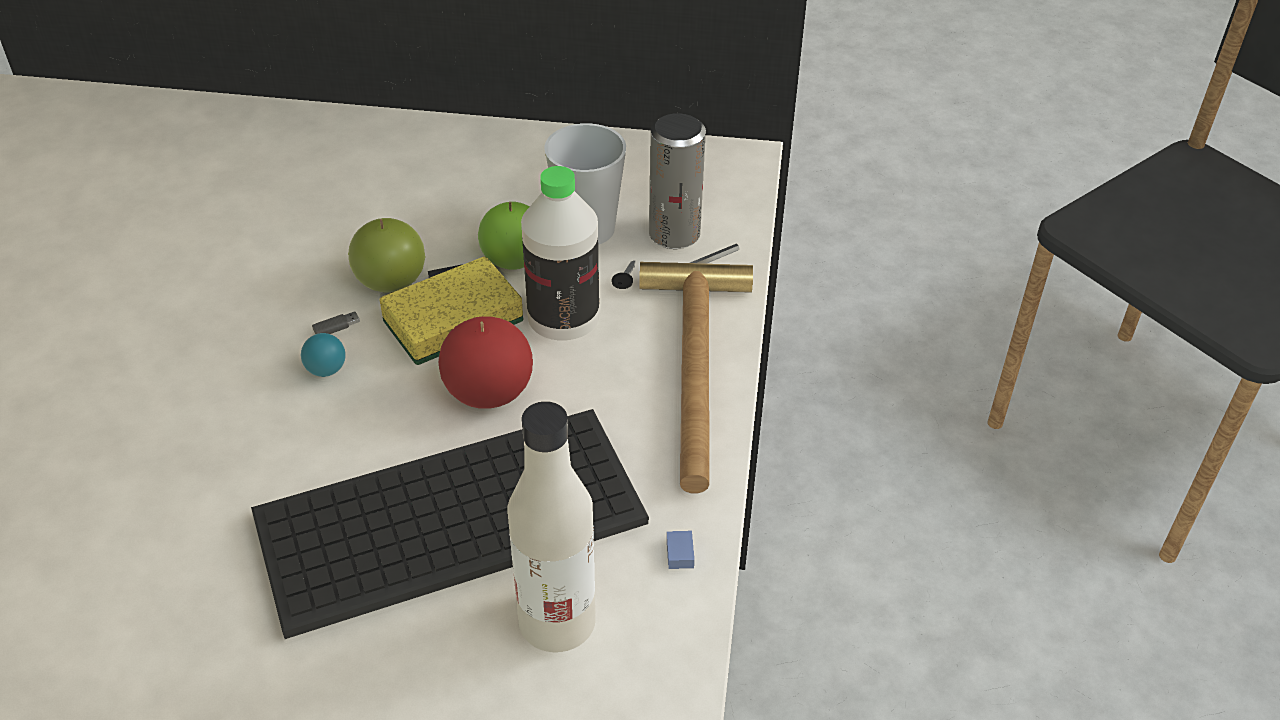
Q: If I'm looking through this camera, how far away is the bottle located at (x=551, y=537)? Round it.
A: 0.9m
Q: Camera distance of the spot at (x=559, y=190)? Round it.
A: 1.1m
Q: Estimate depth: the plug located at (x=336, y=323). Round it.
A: 1.3m
